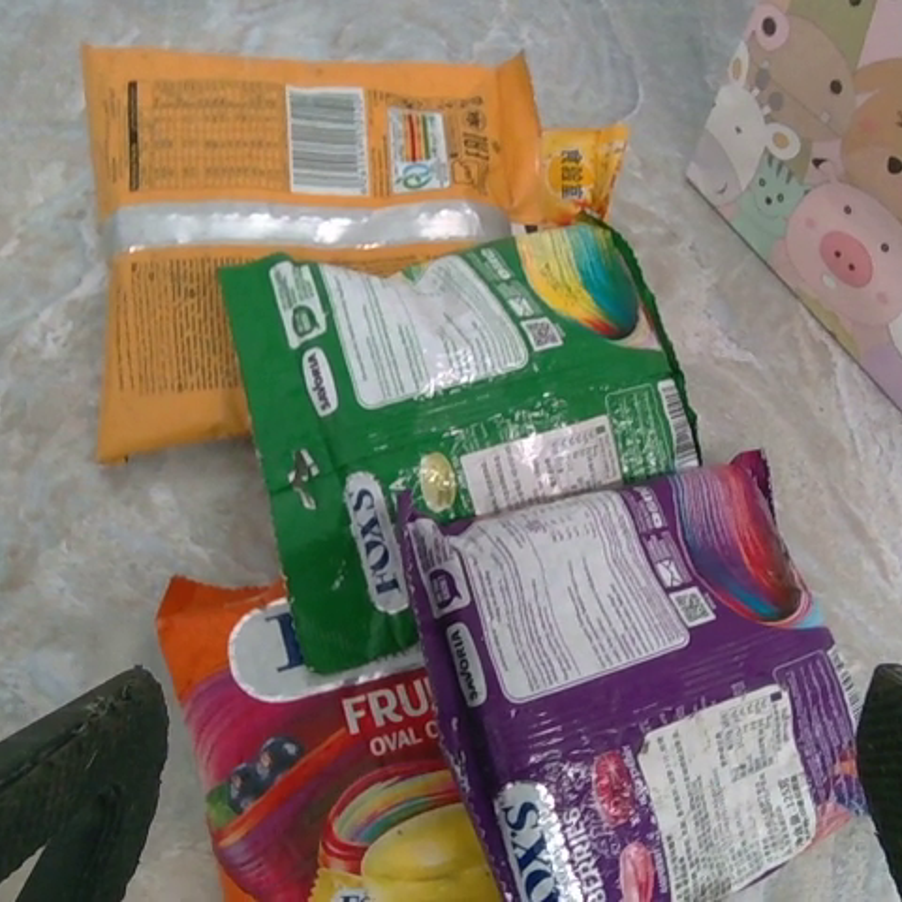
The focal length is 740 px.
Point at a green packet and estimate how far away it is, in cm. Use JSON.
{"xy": [448, 433], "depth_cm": 23.5}
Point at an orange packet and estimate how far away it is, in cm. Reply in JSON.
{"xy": [279, 207], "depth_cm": 26.9}
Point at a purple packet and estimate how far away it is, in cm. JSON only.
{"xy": [636, 677], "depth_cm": 20.6}
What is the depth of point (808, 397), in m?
0.331
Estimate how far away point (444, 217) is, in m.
0.282
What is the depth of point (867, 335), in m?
0.335
